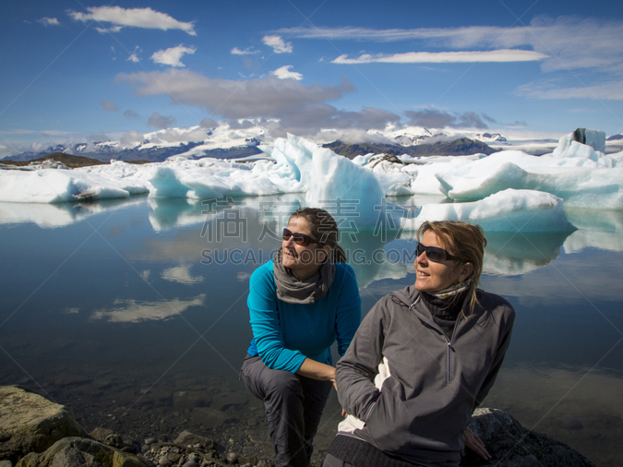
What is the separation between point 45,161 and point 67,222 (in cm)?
3414

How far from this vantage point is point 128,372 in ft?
8.60

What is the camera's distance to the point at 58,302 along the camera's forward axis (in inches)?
157

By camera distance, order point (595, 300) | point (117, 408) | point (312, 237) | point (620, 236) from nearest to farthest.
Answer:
point (312, 237) < point (117, 408) < point (595, 300) < point (620, 236)

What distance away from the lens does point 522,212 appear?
7969 millimetres

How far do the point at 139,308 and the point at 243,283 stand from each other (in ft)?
3.69

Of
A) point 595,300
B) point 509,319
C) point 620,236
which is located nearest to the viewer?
point 509,319

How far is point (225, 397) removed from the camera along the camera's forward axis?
236cm

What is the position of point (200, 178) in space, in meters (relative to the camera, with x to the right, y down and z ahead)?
(-4.55, -2.26, 16.85)

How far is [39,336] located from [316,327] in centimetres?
260

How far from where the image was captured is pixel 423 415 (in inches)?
47.4

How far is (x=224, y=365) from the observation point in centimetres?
271

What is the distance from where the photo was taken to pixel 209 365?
2.70m

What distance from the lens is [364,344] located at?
54.0 inches

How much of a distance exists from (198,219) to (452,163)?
36.2 ft

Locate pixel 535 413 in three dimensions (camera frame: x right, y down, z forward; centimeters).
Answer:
(120, 97, 221)

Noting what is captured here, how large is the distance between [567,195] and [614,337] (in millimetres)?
10167

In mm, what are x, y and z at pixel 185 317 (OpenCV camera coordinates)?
(-1090, 719, 3533)

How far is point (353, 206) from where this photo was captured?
8.43 metres

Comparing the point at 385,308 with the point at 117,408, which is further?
the point at 117,408

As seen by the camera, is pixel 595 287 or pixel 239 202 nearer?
pixel 595 287

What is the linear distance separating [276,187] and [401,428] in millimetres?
19881

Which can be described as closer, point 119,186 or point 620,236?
point 620,236
